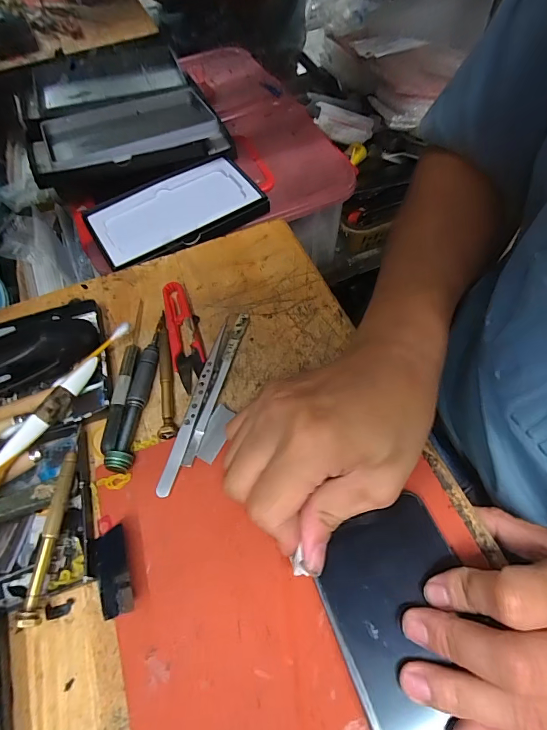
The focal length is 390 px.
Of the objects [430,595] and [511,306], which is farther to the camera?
[511,306]

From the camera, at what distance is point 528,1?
8.38 inches

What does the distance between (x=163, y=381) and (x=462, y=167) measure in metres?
0.273

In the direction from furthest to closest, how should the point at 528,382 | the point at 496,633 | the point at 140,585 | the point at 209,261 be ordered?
the point at 209,261, the point at 528,382, the point at 140,585, the point at 496,633

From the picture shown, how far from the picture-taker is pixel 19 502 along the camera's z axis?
0.238m

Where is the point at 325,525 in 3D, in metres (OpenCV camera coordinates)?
(0.027, 0.085, 0.209)

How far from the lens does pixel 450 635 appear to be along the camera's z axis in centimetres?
18.3

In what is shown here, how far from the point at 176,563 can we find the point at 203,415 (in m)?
0.091

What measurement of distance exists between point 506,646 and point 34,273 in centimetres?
54.7

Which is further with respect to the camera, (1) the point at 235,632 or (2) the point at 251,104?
(2) the point at 251,104

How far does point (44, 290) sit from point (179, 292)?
0.254 m

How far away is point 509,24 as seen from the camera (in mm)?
226

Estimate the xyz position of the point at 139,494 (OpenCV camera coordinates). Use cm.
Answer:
(-8.6, 8.2, 24.8)

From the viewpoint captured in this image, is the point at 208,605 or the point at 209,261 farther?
the point at 209,261

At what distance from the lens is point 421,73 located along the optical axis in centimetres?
44.6

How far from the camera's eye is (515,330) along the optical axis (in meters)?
0.258

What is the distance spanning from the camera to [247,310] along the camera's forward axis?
1.060ft

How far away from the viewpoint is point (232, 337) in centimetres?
30.5

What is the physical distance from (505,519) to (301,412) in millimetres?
162

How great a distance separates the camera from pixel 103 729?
0.656 ft

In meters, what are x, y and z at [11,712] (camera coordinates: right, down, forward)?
(-0.135, 0.178, 0.204)

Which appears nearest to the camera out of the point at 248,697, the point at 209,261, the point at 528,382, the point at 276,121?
the point at 248,697

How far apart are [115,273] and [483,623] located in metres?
0.354
